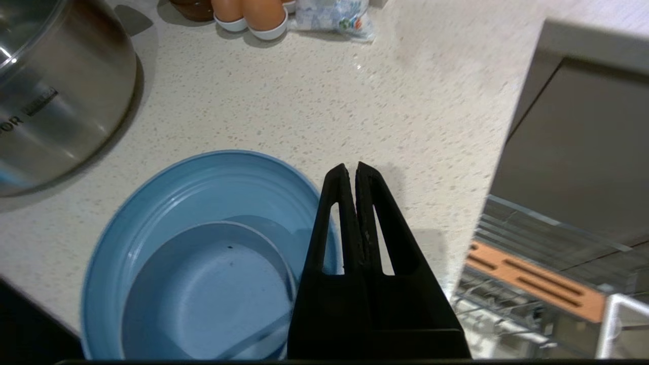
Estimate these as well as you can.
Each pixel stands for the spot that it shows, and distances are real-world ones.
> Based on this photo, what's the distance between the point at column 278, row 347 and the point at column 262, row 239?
2.9 in
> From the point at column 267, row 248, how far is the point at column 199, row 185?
3.7 in
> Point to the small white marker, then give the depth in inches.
small white marker not visible
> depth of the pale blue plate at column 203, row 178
11.3 in
